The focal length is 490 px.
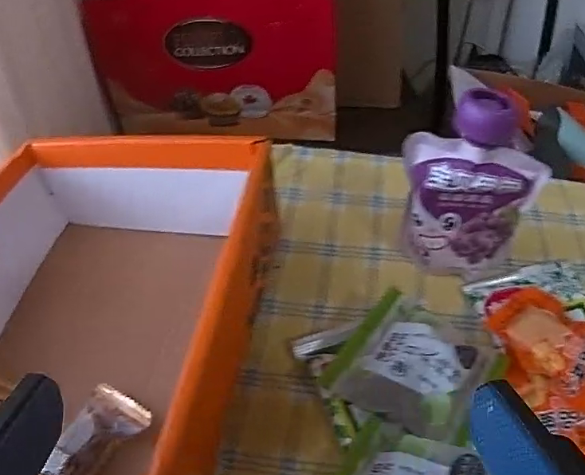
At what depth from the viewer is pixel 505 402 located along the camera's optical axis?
91 mm

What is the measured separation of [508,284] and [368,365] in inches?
4.48

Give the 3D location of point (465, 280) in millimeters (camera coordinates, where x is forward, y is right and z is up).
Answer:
(285, 105, -26)

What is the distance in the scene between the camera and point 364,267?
297 millimetres

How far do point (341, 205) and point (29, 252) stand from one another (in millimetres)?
218

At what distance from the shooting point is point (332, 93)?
2.038 feet

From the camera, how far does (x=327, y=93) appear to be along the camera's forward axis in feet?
2.04

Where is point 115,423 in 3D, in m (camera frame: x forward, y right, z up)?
(0.217, -0.086, -0.092)

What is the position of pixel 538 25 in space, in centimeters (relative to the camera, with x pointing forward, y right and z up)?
(87.7, 52.7, 44.6)

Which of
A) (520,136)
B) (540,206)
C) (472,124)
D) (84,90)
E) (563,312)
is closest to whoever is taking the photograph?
(472,124)

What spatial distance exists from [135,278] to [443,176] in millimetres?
193

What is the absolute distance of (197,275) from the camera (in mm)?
294

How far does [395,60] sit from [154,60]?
33.9 centimetres

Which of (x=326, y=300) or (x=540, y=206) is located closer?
(x=326, y=300)

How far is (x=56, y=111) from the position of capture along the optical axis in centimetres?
48.0

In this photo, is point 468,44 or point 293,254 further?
point 468,44

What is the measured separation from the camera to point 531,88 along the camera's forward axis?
2.188 feet

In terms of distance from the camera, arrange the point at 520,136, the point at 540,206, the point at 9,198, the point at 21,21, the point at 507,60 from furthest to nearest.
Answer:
the point at 507,60 > the point at 520,136 > the point at 21,21 > the point at 540,206 > the point at 9,198

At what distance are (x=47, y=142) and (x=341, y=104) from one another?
1.696ft

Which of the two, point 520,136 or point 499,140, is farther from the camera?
point 520,136

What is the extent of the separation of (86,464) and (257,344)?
0.11m

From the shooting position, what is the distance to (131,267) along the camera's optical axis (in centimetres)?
30.2

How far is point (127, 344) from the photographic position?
0.861 feet
